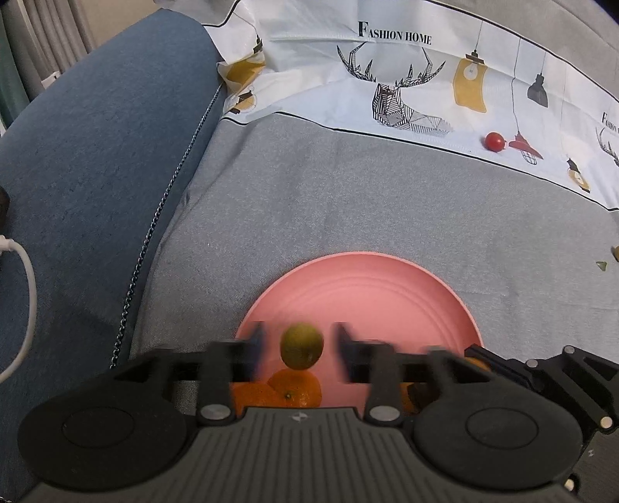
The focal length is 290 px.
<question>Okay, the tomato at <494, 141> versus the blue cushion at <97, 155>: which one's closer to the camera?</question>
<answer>blue cushion</answer>
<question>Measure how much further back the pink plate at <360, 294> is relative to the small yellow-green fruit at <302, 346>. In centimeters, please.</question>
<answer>9.6</answer>
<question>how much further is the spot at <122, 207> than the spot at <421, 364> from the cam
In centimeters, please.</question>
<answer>9.9</answer>
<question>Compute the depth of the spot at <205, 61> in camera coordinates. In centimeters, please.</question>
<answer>28.9</answer>
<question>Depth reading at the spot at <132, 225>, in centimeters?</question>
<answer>20.3</answer>
